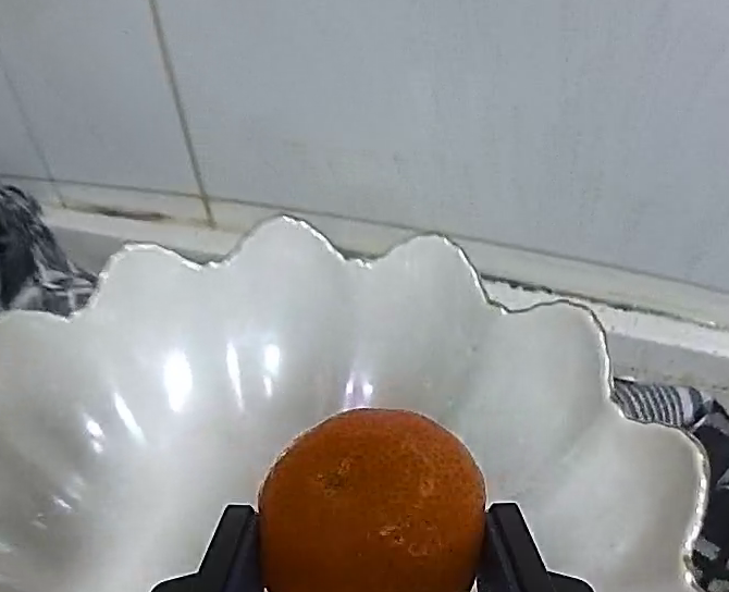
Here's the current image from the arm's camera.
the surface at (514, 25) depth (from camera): 20 cm
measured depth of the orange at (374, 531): 10 cm
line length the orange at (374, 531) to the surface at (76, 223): 30 cm
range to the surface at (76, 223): 34 cm
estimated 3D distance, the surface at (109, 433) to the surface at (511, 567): 20 cm
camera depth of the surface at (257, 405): 27 cm
